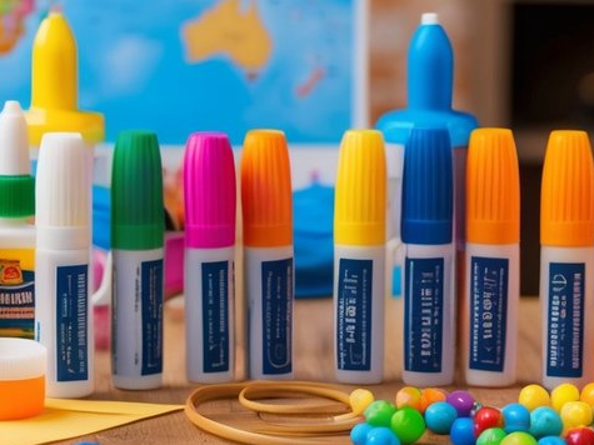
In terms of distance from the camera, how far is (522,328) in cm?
127

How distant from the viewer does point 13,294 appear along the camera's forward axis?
1017mm

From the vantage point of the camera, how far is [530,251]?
1.11 meters

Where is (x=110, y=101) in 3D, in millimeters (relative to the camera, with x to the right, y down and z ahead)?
(-209, -136, 1816)

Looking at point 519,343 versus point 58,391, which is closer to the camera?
point 58,391

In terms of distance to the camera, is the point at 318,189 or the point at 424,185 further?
the point at 318,189

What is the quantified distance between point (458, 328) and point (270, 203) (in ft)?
0.49

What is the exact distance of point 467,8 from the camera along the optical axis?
3216 mm

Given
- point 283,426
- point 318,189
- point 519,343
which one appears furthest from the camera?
point 318,189

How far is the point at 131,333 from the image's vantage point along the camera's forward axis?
3.38 ft

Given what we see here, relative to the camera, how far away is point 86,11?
5.97 feet

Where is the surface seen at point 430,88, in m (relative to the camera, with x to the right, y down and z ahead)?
(0.09, -0.09, 1.15)

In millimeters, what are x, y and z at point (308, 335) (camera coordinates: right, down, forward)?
(8, 84, 1214)

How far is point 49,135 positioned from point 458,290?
287mm

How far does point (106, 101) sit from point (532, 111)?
1566mm

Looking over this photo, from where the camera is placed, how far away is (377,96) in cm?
311

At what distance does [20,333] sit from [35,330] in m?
0.01

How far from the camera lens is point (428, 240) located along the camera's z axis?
104 cm

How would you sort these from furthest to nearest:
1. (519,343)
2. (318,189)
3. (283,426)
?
(318,189) → (519,343) → (283,426)

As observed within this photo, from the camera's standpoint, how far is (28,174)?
3.39 ft

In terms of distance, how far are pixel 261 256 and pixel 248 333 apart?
51mm

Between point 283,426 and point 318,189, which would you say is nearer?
point 283,426

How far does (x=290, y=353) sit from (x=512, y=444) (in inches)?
8.7
